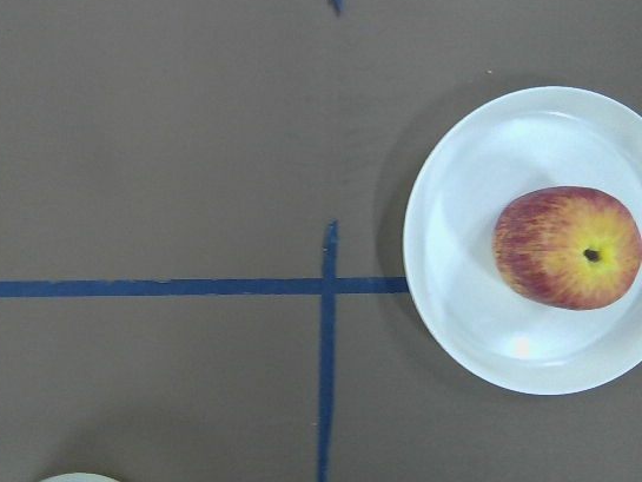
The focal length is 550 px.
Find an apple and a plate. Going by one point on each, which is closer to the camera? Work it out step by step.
Apple: pixel (567, 243), depth ≈ 29.2 cm
Plate: pixel (538, 137), depth ≈ 32.7 cm
Depths: 29.2 < 32.7
Closer to the camera: apple
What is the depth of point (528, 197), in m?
0.317
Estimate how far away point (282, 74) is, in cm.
32.3
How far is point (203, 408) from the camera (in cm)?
32.3
